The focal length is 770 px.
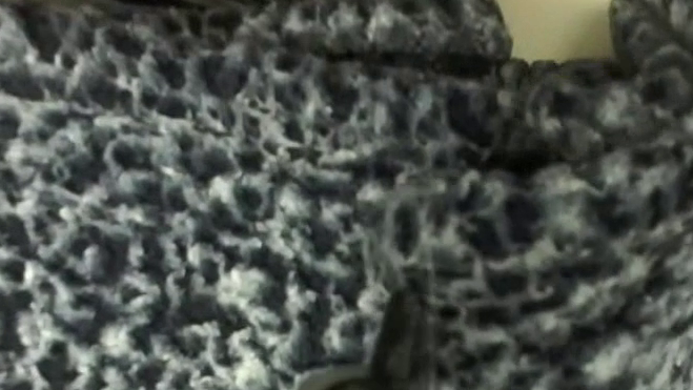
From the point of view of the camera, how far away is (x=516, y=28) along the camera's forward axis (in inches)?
9.99

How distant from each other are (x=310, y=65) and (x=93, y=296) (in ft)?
0.26

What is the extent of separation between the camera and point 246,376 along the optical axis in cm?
19.5

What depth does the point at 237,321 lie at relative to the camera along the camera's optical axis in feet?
0.64

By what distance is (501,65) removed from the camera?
7.45 inches

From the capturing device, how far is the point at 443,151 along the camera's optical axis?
179mm

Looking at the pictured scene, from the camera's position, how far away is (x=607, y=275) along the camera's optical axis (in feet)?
0.49

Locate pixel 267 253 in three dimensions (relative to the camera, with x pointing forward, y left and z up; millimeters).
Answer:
(190, 18, -14)

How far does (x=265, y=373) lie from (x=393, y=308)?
0.06 meters

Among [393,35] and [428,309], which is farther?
[393,35]

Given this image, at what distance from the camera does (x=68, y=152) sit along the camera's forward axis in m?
0.20

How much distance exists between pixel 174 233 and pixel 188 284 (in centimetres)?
1.3

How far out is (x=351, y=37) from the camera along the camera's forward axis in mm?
193

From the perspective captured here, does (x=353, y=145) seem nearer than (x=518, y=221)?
No

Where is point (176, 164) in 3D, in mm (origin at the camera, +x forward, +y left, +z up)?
(193, 39, 7)

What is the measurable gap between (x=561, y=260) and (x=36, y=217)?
0.13 meters

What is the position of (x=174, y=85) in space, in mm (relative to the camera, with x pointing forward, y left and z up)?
(192, 39, 26)

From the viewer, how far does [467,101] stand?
17.7 centimetres

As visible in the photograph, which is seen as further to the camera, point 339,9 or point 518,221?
point 339,9

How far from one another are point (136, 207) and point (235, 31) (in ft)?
0.16
